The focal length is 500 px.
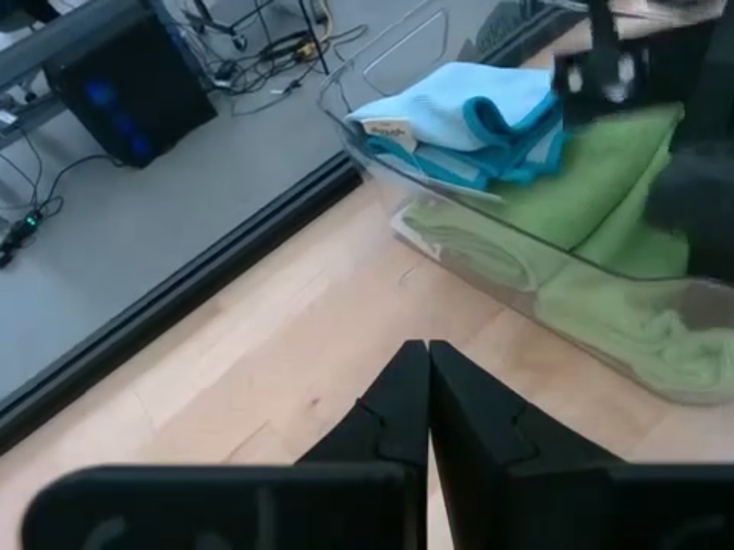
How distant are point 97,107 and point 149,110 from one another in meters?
0.200

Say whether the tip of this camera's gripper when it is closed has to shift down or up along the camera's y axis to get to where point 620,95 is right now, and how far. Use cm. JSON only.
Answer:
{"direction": "up", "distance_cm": 8.9}

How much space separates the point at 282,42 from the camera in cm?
252.8

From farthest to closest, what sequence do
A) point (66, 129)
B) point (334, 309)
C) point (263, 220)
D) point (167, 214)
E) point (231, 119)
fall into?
point (66, 129), point (231, 119), point (167, 214), point (263, 220), point (334, 309)

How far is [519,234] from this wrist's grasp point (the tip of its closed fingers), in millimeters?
147

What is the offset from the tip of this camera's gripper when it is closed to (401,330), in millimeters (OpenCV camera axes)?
(7, 13, 186)

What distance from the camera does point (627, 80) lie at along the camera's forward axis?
0.183 meters

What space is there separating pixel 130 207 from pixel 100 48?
611 millimetres

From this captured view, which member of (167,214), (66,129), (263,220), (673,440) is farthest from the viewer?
(66,129)

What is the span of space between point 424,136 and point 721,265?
14.6cm

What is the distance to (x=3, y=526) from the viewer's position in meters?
0.298

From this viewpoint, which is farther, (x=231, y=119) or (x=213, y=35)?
(x=213, y=35)

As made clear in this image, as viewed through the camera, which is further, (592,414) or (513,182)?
(513,182)

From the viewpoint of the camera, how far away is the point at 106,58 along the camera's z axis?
1.944 meters

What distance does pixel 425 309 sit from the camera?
0.980 ft

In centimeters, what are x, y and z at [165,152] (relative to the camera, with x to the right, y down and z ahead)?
(-91.2, -56.0, 227.9)

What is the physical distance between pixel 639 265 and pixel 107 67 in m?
2.226

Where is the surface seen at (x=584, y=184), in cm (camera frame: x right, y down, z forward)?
(11.1, -4.6, 24.9)

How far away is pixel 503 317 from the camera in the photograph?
0.278m

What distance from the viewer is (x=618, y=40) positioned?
0.180 m

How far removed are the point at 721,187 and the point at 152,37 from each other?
2.300m

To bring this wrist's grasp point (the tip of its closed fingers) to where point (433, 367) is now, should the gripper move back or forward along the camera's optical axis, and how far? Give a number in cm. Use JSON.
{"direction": "back", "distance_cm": 1.9}

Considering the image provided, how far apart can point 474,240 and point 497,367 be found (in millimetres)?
69

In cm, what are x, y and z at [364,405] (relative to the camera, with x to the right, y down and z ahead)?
(0.0, 1.9, 7.4)

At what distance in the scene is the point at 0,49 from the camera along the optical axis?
197.7 cm

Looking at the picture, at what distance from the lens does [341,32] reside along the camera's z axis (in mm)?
2472

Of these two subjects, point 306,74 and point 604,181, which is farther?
point 306,74
